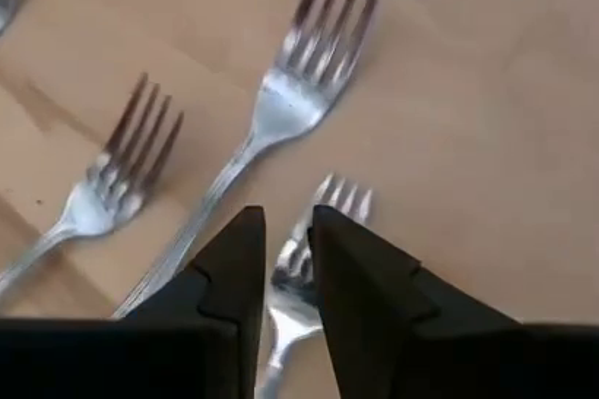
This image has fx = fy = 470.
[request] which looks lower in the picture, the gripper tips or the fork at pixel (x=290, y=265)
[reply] The fork at pixel (x=290, y=265)
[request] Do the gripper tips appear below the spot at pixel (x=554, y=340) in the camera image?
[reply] No
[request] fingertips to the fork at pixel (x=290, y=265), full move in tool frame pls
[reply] Right: 5 millimetres, then down: 42 millimetres, then forward: 41 millimetres
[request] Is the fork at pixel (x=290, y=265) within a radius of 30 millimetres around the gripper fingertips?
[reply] No
